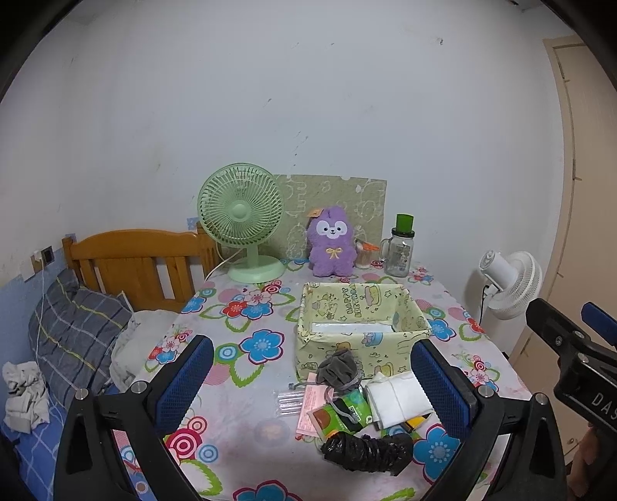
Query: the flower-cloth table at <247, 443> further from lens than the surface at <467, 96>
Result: no
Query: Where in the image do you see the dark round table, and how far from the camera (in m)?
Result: I can't answer that: there isn't a dark round table in the photo.
